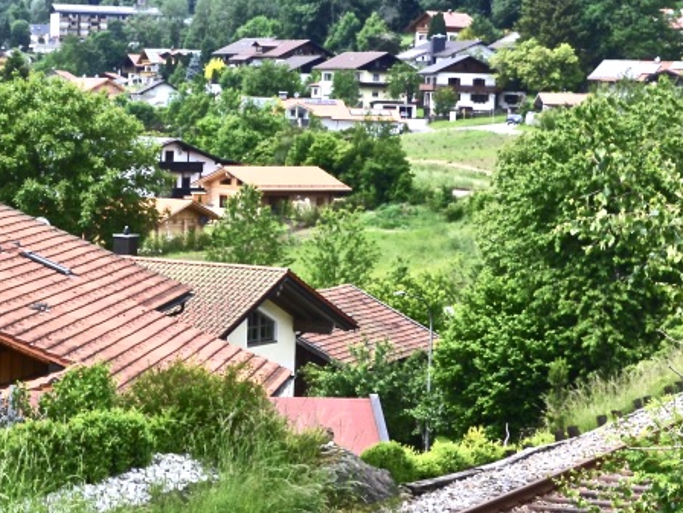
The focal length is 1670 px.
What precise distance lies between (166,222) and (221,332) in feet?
156

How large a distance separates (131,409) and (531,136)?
23.6 meters

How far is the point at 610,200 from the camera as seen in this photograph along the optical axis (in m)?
9.37

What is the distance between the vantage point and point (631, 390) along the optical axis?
83.1ft

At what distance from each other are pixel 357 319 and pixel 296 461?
24.8 metres

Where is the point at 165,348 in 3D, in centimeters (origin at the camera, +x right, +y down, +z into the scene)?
(-225, 118, 2129)

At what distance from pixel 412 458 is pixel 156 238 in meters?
49.1

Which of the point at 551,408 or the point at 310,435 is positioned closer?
the point at 310,435

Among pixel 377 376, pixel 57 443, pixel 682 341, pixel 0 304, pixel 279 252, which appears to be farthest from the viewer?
pixel 279 252

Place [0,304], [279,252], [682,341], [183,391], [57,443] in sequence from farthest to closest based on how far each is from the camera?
[279,252]
[0,304]
[183,391]
[57,443]
[682,341]

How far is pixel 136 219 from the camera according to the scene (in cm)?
5308

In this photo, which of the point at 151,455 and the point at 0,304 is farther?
the point at 0,304

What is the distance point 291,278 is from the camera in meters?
33.5

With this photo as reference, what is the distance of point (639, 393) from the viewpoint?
2437cm

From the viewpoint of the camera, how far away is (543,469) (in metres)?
16.2

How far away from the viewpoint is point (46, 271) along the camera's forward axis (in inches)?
907

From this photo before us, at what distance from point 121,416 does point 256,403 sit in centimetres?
218

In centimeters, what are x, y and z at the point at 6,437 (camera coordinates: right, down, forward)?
(-255, 138, 1263)

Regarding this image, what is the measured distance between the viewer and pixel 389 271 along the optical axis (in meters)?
56.9

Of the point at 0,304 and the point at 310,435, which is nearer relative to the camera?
the point at 310,435

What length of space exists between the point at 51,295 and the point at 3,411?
6224 millimetres

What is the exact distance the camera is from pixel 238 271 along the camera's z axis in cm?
3387

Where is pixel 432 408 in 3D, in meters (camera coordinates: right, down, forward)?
(1.54, 2.60, 29.08)
